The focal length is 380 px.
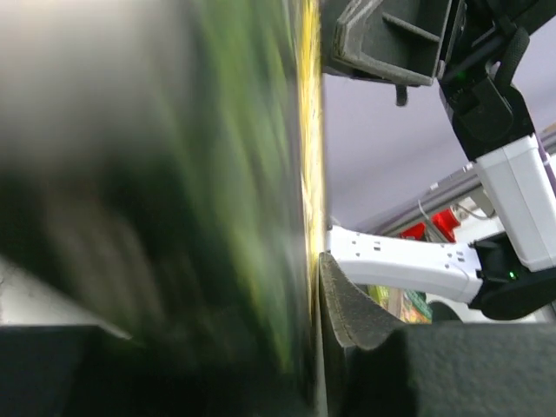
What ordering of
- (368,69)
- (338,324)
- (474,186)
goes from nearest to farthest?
(338,324) → (368,69) → (474,186)

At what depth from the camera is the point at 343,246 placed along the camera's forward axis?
0.46 meters

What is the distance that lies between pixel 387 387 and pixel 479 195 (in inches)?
33.70

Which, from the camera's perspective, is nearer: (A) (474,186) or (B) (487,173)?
(B) (487,173)

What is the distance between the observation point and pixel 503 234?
17.65 inches

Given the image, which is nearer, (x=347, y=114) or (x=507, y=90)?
(x=507, y=90)

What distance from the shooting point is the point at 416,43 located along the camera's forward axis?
0.640ft

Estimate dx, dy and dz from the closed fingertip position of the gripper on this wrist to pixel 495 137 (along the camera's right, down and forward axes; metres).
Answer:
(0.174, -0.079, 0.147)

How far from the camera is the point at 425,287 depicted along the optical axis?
0.44 m

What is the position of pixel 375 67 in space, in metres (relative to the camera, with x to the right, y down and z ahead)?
(0.048, -0.069, 0.180)

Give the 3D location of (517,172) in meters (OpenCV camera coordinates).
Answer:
(0.220, -0.033, 0.327)

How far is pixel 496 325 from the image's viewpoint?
1.33 inches

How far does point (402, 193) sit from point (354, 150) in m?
0.16

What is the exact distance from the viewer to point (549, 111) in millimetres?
605

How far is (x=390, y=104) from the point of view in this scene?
2.151 ft

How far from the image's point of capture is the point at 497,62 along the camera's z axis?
0.28 metres

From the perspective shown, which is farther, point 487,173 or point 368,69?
point 487,173

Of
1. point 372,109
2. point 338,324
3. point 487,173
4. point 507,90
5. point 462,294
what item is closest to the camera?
point 338,324

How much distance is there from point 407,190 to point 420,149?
0.10 m

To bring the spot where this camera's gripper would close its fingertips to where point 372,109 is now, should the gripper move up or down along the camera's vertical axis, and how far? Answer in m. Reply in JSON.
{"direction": "up", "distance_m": 0.199}

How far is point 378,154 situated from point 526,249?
387 mm

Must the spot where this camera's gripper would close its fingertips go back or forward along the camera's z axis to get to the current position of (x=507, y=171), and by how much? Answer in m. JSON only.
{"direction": "forward", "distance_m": 0.180}

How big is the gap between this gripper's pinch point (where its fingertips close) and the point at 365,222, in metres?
0.71

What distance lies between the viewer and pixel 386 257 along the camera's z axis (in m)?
0.44

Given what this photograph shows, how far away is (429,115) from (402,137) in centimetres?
6.2

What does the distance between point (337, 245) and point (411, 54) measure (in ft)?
0.94

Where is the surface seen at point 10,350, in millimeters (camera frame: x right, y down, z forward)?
(-24, 13, 35)
